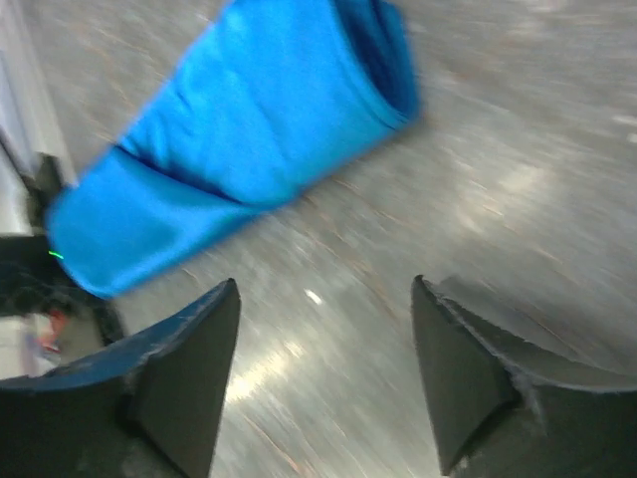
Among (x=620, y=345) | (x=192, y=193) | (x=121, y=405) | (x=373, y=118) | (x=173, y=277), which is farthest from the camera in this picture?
(x=173, y=277)

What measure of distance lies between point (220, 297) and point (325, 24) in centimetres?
10.2

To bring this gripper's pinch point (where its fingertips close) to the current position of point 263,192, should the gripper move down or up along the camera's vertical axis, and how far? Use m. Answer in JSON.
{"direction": "up", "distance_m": 0.037}

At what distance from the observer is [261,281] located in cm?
21.2

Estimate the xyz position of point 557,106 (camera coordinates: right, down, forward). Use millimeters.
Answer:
(73, -40, 128)

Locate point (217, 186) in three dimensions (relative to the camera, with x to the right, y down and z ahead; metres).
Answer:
(-0.049, -0.025, 0.210)

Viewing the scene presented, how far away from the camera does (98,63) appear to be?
0.317 metres

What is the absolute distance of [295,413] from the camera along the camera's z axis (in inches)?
7.87

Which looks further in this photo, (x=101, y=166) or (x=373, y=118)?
(x=101, y=166)

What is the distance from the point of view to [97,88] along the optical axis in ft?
1.047

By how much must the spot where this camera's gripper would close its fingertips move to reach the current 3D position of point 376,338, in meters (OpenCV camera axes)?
(0.021, 0.022, 0.021)

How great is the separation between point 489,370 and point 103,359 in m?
0.073

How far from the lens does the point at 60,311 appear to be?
1.069 ft

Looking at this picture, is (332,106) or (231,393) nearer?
(332,106)

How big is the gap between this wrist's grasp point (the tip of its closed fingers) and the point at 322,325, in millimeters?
44

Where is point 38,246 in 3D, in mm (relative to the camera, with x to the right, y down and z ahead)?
(-203, 5, 315)

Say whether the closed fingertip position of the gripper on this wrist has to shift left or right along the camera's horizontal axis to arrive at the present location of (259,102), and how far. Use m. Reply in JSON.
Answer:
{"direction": "left", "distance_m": 0.028}

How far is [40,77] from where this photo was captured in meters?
0.386

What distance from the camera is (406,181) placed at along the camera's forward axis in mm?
161

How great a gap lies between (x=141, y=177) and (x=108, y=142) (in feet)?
0.304

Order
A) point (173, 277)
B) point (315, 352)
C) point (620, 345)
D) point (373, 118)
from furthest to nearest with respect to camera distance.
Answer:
point (173, 277) > point (315, 352) > point (373, 118) > point (620, 345)

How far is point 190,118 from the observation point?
0.223 metres

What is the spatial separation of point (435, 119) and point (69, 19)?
0.337 metres

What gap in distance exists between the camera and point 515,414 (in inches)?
2.67

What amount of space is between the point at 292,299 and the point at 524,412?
5.59 inches

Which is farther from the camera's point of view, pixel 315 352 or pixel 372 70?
pixel 315 352

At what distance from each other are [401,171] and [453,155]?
2.1 centimetres
